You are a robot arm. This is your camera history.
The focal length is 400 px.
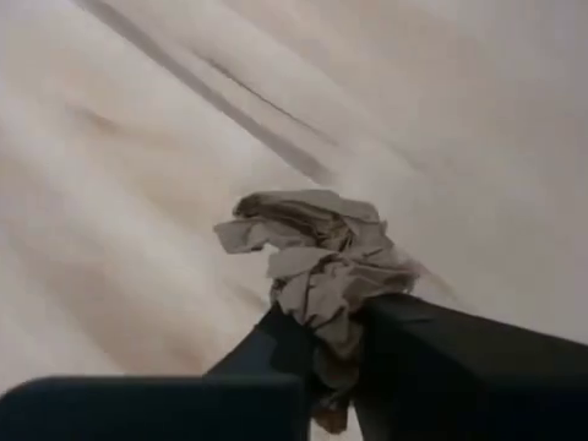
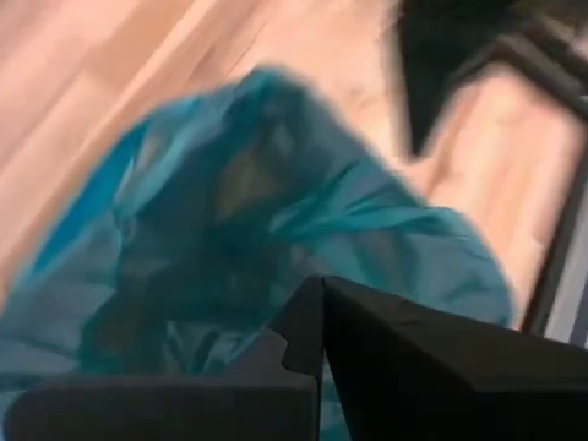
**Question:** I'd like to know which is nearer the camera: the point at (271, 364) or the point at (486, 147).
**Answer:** point at (271, 364)

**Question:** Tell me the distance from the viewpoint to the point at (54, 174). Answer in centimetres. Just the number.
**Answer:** 38.6

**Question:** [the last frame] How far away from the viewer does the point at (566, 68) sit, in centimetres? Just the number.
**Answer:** 60.3

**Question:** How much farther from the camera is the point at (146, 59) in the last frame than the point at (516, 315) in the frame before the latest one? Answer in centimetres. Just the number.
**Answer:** 25.9

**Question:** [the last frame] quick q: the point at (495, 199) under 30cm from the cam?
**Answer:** no

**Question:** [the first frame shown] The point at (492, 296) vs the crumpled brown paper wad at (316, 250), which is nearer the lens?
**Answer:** crumpled brown paper wad at (316, 250)

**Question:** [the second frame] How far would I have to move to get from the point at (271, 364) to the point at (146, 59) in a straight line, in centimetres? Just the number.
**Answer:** 45.7

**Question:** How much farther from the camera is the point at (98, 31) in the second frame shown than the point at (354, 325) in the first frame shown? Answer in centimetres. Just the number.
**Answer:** 34.9

